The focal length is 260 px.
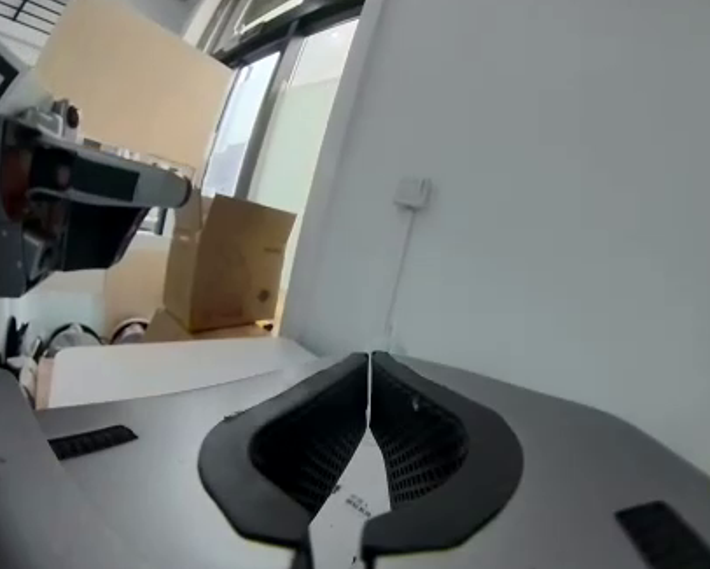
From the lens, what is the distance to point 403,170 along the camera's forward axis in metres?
0.659

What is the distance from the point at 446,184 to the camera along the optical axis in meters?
0.594

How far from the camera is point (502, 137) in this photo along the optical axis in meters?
0.504

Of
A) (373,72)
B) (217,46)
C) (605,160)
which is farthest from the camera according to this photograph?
(217,46)

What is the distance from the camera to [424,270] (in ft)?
2.104

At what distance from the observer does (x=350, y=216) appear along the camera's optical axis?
754 mm

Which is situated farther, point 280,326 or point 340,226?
point 280,326

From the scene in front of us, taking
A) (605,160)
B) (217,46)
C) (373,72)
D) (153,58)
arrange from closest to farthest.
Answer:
(605,160) → (373,72) → (153,58) → (217,46)

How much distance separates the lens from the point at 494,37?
46.8 cm

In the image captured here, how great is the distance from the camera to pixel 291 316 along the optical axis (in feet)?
2.835

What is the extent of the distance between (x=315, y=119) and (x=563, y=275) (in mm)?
1371

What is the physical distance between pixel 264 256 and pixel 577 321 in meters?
0.911

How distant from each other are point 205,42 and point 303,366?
15.099 ft

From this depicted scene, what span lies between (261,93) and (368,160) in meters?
1.537

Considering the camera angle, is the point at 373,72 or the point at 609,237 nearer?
the point at 609,237

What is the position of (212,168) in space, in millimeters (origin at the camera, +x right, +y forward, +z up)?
(-1181, 1866, 893)

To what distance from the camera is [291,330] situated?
2.841 ft

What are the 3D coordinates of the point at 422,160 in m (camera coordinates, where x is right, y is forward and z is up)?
(0.178, 0.626, 0.322)

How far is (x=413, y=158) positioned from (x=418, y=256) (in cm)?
26.6

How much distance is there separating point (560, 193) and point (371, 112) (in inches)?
22.95

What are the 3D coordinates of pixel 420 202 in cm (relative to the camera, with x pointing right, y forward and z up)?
(16.6, 62.6, 20.3)

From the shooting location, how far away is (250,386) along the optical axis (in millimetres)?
536

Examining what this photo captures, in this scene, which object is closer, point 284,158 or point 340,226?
point 340,226
